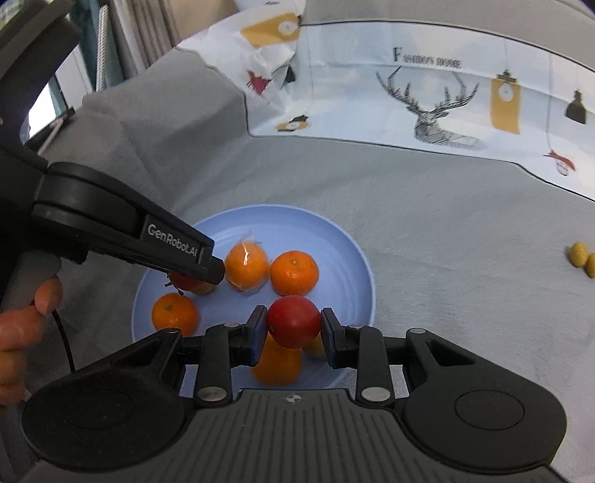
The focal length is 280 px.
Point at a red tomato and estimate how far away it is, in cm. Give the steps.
Location: (292, 317)
Edge pixels: (278, 298), (308, 343)
Size in the image = sqrt((308 - 278)^2 + (343 - 298)^2) = 54 px
True size: about 2.6 cm
Distance from the camera = focal length * true size / size in the image = 280 * 2.6 / 54 = 13.5 cm
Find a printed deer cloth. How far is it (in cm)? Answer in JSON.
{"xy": [416, 86], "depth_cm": 41.1}
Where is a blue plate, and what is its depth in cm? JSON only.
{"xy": [346, 289], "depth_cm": 21.2}
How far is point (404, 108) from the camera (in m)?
0.432
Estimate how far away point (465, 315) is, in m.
0.191
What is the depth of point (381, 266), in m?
0.238
